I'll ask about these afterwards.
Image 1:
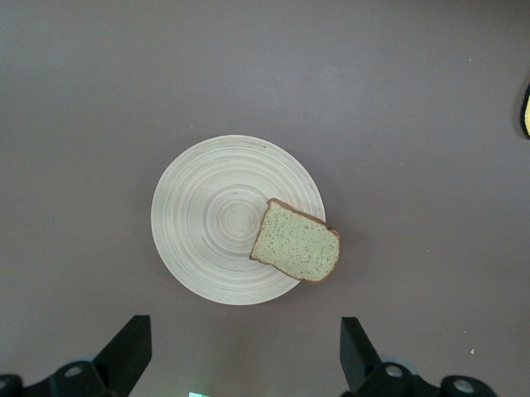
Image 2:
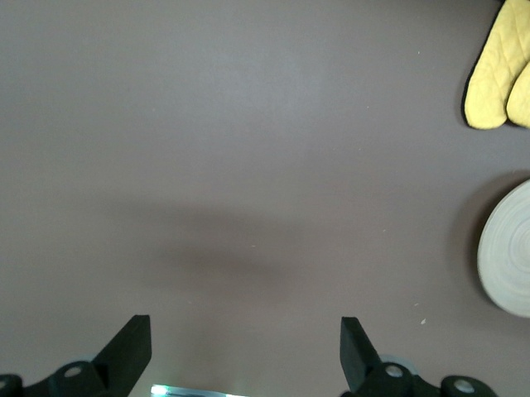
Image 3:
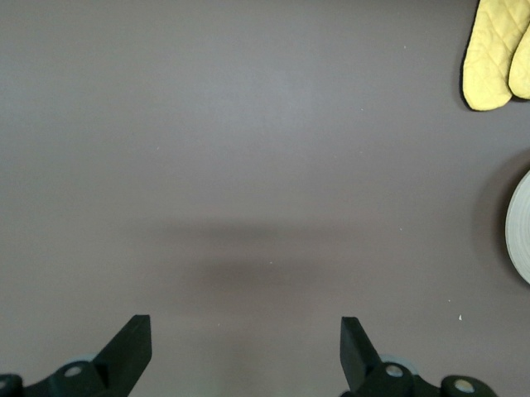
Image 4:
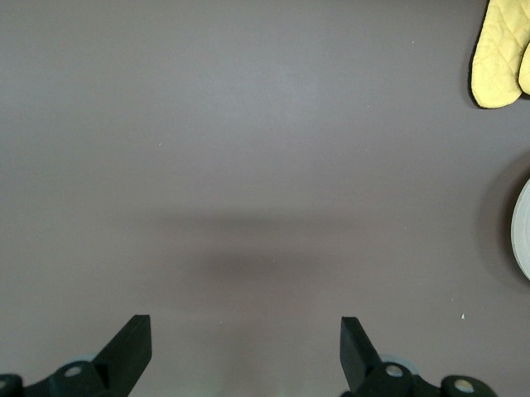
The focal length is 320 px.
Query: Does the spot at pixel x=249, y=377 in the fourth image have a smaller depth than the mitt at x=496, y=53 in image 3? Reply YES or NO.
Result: NO
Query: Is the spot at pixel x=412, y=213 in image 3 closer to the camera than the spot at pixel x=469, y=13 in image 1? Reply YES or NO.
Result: NO
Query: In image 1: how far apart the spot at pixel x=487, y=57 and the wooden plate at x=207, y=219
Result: 531 mm
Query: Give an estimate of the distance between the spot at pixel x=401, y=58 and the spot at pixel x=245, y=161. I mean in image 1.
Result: 304 mm
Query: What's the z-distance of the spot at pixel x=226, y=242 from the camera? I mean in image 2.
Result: 591 mm
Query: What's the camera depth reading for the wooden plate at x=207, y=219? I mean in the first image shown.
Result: 574 mm
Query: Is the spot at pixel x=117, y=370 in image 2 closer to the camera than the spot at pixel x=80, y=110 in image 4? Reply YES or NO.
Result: YES
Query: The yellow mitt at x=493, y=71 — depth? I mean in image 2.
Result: 566 mm
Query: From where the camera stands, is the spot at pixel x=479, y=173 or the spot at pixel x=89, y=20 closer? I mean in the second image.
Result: the spot at pixel x=89, y=20
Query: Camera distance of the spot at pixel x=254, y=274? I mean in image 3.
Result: 611 mm
